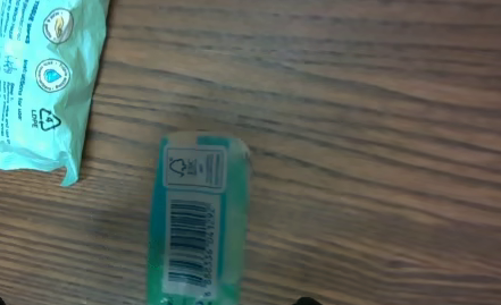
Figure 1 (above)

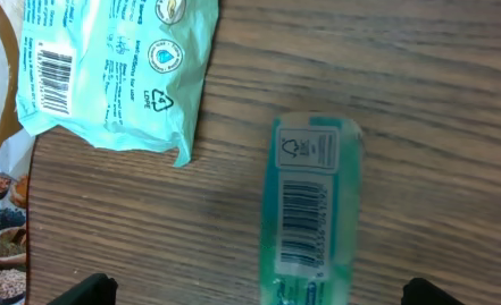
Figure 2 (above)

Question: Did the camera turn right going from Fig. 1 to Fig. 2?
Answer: no

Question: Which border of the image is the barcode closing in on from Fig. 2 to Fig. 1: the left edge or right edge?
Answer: left edge

